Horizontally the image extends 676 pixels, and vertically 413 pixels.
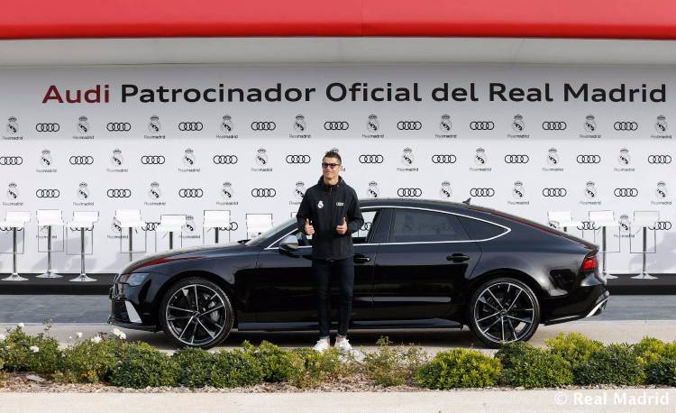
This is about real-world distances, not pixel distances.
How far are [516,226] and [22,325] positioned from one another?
15.3 ft

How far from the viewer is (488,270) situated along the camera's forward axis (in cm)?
993

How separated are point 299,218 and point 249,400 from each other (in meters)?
3.02

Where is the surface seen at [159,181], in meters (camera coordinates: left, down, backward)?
(2.95, -0.41, -17.47)

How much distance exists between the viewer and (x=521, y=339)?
9.86 meters

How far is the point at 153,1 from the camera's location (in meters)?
15.5

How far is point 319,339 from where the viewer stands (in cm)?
963

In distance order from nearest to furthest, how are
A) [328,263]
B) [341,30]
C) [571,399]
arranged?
[571,399] < [328,263] < [341,30]

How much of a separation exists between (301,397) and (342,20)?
9172 millimetres

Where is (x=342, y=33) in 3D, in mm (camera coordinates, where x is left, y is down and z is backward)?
(-59, -2506, -15367)

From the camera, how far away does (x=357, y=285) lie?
992 centimetres

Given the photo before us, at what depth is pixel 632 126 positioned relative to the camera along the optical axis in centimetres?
1741

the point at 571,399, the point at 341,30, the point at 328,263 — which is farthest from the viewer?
the point at 341,30

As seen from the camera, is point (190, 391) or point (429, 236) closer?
point (190, 391)

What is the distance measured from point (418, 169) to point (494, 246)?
24.5 feet

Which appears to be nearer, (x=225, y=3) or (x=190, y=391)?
(x=190, y=391)

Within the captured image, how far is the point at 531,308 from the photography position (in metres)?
9.91

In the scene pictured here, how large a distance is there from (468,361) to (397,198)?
3.13m

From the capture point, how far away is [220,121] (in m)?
17.4

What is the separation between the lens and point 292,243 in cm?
1005

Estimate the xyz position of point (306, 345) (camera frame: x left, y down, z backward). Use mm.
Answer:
(311, 1352, -10273)

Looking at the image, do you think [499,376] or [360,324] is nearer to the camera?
[499,376]

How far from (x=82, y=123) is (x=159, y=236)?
2267 mm
